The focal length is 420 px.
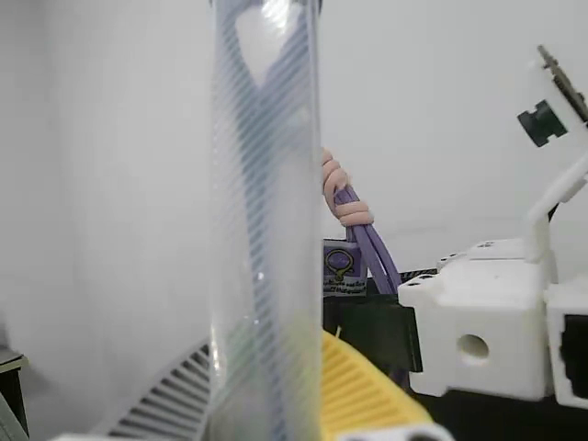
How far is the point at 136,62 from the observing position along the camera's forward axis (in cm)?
112.1

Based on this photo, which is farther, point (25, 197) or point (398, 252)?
point (25, 197)

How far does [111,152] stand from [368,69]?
81.7cm

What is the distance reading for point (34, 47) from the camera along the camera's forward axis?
1.264m

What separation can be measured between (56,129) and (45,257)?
0.414 m

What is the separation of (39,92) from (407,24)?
1.122 m

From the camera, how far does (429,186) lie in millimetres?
714

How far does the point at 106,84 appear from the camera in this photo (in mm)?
1189

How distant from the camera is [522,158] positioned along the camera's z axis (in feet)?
2.055

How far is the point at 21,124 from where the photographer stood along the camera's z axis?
1.282 metres

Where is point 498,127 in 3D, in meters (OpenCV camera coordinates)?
(0.328, -0.137, 0.642)

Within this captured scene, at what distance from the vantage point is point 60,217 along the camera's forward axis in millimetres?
1372

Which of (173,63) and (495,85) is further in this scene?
(173,63)

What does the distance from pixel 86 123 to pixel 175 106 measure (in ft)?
1.174

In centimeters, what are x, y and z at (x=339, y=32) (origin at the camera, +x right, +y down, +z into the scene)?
(10.3, -33.9, 77.2)

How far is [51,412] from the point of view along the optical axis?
4.741 ft

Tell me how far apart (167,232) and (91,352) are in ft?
1.971

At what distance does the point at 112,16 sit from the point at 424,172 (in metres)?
0.945

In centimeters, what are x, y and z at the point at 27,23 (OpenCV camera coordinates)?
(-76.6, -57.8, 124.6)

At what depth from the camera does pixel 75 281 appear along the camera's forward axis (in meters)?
1.416

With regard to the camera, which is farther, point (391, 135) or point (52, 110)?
point (52, 110)
